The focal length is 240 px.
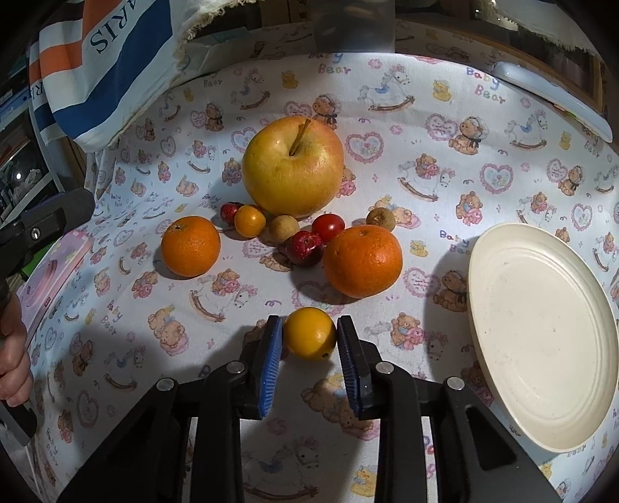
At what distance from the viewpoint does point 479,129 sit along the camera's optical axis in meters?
0.137

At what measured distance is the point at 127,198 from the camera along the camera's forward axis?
324mm

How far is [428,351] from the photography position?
0.122m

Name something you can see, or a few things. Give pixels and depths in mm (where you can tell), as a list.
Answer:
- plate (542,333)
- small yellow fruit (310,334): 111 mm

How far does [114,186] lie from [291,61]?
15.22 inches

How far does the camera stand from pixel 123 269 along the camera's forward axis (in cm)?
19.3

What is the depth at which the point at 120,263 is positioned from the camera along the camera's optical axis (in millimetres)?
200

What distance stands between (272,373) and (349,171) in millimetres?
197

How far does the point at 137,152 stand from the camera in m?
0.279

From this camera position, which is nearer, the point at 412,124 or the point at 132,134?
the point at 412,124

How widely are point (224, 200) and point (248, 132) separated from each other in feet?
0.268

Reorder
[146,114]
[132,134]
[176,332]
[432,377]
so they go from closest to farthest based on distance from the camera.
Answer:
[432,377] → [176,332] → [146,114] → [132,134]

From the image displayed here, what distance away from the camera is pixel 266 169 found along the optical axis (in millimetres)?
164

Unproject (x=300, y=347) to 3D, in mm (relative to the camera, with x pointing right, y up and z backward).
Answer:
(-5, -43, -112)

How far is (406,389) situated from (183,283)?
6.89 inches

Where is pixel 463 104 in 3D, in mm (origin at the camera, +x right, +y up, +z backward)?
(124, 125, -129)

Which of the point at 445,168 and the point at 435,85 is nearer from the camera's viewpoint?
the point at 435,85

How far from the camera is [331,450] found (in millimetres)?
91
